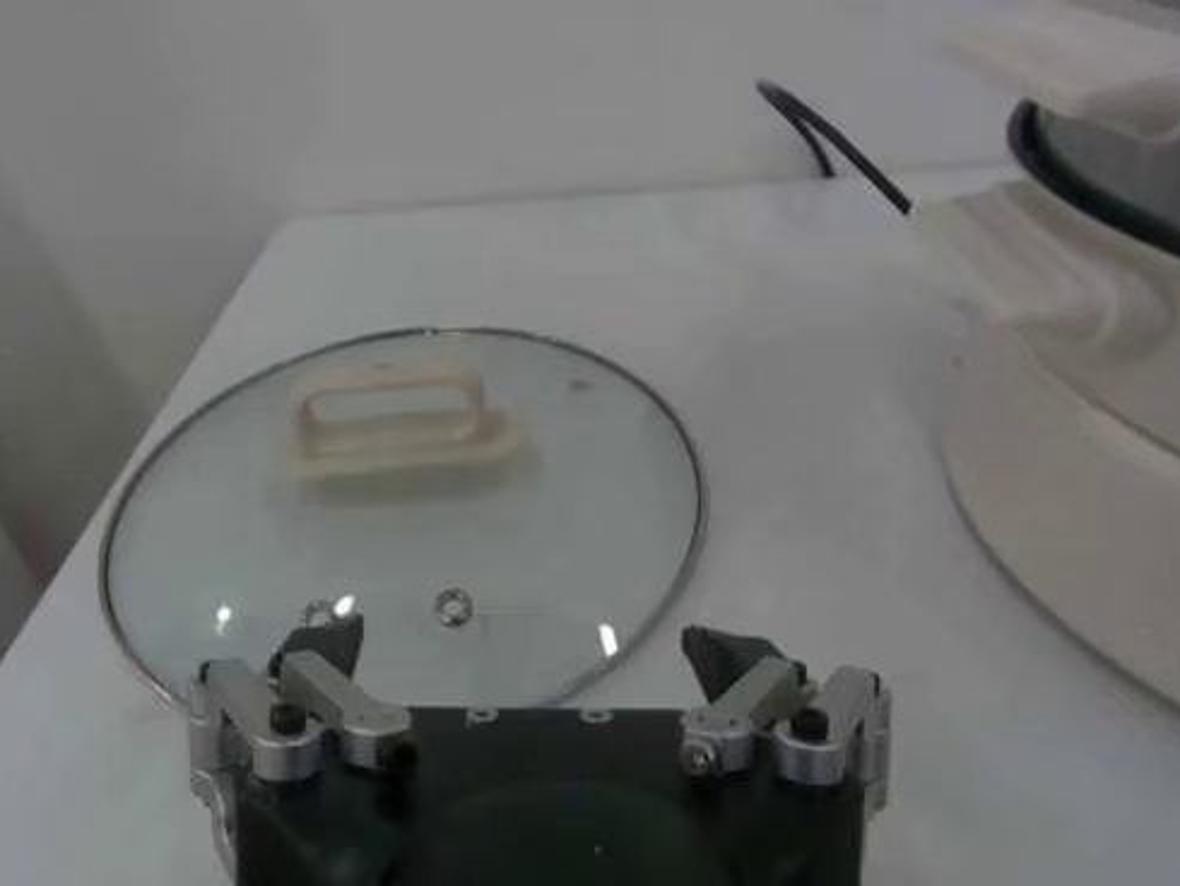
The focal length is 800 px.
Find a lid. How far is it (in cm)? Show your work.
Location: (439, 480)
Endpoints: (114, 517), (701, 517)
Span in the image = 701 - 114 = 587 px
Actual span ≈ 27.4 cm
Depth = focal length · actual span / span in the image = 800 · 27.4 / 587 = 37.3 cm
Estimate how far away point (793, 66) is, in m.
0.58
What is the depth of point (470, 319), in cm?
50.4
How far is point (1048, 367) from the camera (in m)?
0.27
